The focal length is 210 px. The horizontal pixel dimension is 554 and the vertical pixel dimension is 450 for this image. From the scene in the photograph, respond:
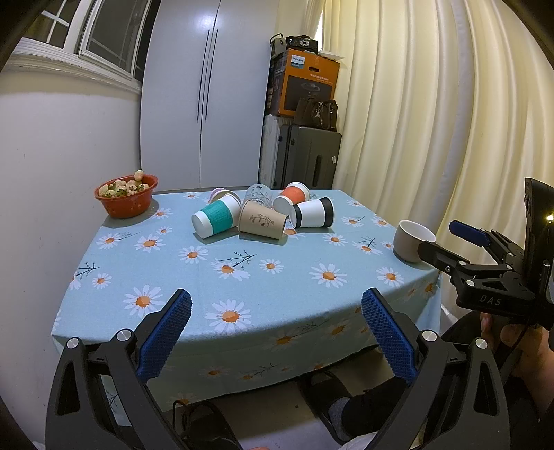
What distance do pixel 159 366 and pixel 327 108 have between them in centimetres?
154.3

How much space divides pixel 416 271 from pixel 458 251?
59.5cm

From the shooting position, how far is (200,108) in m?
1.369

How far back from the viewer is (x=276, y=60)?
1284 mm

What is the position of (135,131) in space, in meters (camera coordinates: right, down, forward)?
(-1.082, -0.767, 1.231)

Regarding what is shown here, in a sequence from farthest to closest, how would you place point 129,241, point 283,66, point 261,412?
point 283,66 > point 261,412 > point 129,241

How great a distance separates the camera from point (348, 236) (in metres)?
0.498

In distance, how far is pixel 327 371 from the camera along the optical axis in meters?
0.550

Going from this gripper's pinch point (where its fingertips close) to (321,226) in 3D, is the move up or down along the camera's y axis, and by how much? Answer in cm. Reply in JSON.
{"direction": "up", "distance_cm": 4.8}

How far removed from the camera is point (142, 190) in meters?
0.446

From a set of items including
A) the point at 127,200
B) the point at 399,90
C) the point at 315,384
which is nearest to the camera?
the point at 127,200

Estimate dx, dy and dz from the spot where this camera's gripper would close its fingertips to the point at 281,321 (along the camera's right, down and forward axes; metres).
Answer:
(0.005, 0.085, 0.138)

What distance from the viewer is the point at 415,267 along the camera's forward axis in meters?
0.407

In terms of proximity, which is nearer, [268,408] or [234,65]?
[268,408]

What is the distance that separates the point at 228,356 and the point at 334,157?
4.660ft

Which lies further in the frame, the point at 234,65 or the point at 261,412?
the point at 234,65

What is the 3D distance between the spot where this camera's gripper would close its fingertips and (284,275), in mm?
226

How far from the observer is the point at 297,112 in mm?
1312

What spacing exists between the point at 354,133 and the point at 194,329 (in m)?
1.407

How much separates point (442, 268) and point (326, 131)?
1355mm

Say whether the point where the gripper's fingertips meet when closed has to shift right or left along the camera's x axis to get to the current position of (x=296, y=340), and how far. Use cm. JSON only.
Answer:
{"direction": "right", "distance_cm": 2.9}

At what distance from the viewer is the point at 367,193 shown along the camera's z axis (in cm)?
125.0

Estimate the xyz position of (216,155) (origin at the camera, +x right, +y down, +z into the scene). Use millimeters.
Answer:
(-495, -617, 1610)

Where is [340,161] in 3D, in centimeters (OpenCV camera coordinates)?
(43.8, -49.5, 139.9)

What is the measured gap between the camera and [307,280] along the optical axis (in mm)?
349

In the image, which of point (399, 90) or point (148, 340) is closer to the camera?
point (148, 340)

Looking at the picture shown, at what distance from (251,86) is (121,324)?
5.727ft
